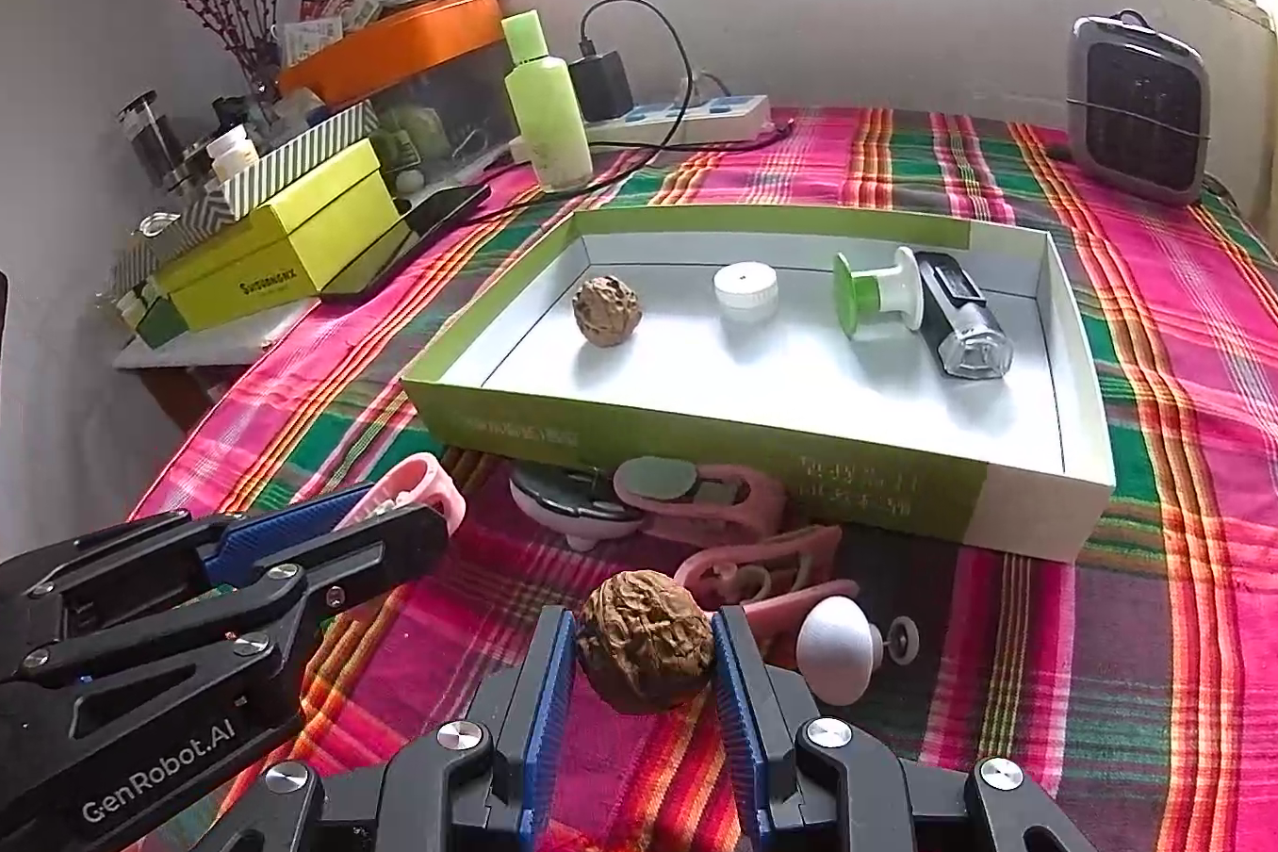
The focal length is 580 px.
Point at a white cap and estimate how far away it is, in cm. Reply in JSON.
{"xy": [746, 286], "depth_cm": 22.7}
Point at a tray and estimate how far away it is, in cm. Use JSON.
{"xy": [735, 450], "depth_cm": 15.9}
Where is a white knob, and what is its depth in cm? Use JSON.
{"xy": [839, 648], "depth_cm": 12.3}
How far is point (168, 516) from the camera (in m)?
0.131
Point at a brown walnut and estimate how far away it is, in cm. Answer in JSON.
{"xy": [646, 653], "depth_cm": 10.6}
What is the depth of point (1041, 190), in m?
0.283
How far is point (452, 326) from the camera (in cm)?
22.9
